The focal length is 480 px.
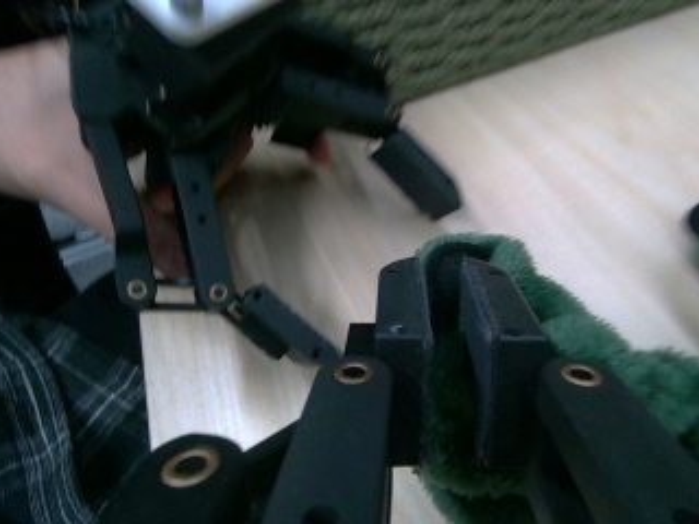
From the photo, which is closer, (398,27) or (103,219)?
(103,219)

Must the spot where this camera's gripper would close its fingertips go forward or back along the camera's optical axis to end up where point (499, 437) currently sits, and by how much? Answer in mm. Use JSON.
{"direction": "back", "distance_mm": 39}

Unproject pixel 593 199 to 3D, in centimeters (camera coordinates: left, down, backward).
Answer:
(-10.7, -2.7, -19.8)

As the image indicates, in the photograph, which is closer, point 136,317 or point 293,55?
point 293,55

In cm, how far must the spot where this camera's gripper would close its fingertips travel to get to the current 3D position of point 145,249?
8.5

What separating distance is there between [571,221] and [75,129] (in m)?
0.187

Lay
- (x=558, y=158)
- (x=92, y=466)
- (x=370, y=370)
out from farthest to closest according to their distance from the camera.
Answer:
(x=92, y=466), (x=558, y=158), (x=370, y=370)

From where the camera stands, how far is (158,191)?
0.162 meters

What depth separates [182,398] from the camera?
0.602ft

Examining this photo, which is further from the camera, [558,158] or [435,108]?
[435,108]

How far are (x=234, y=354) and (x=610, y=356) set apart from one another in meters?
0.140

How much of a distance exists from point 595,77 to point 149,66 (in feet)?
0.730

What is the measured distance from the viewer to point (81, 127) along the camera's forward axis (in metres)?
0.144

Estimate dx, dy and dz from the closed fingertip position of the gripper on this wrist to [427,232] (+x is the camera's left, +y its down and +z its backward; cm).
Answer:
(-1.5, -1.9, -9.6)

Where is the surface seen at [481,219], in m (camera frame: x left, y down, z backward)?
(-0.058, -0.019, -0.205)

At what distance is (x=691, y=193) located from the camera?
0.189 metres

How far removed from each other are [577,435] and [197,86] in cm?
14.0

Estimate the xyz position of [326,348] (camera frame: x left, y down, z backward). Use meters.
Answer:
(0.007, 0.028, -0.157)

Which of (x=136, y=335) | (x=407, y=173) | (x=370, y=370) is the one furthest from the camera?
(x=136, y=335)

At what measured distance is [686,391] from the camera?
8.5 cm

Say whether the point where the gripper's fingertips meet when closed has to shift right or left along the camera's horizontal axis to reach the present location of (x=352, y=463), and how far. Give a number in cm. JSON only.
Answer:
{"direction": "left", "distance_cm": 1.9}

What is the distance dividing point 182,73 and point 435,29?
0.144m

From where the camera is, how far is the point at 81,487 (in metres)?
0.229

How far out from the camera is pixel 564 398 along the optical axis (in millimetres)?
59

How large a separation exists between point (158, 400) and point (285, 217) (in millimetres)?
96

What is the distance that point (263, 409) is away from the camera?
174 mm

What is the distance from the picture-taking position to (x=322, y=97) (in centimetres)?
17.5
